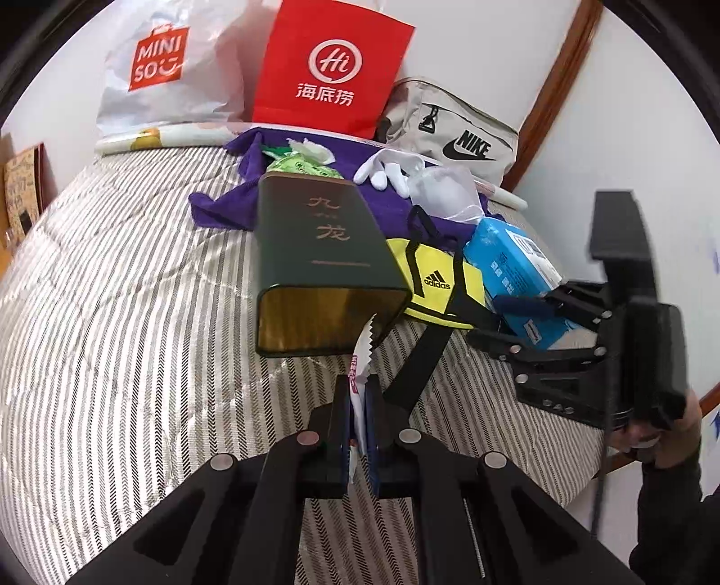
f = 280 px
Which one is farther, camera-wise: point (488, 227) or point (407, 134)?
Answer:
Point (407, 134)
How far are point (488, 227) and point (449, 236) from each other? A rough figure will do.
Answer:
About 5 centimetres
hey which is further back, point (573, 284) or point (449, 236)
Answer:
Point (449, 236)
